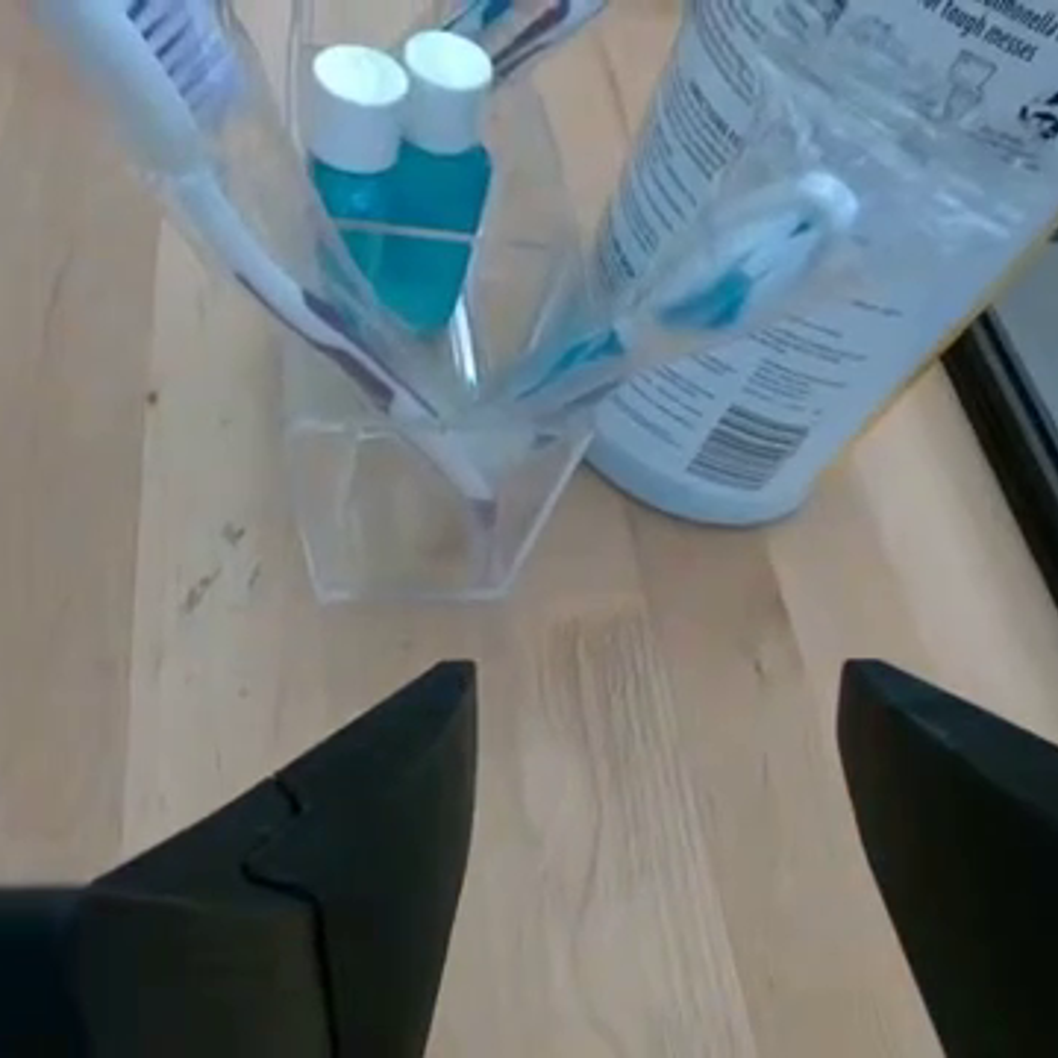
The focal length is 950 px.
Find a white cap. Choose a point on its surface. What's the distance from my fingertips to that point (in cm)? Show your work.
Where the fingertips would meet: at (659, 695), depth: about 10.9 cm
White cap: at (357, 86), depth: about 21.7 cm
Forward = object depth - fingertip depth = 21.7 - 10.9 = 10.8 cm
Right of the fingertips: about -5.9 cm
Down from the fingertips: about -12.1 cm
Distance = sqrt(forward^2 + right^2 + down^2) = sqrt(10.8^2 + (-5.9)^2 + (-12.1)^2) = 17.3 cm
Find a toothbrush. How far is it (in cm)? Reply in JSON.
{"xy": [154, 48], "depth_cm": 11.2}
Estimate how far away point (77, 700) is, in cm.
21.9
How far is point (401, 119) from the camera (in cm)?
22.5
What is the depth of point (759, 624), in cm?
29.1
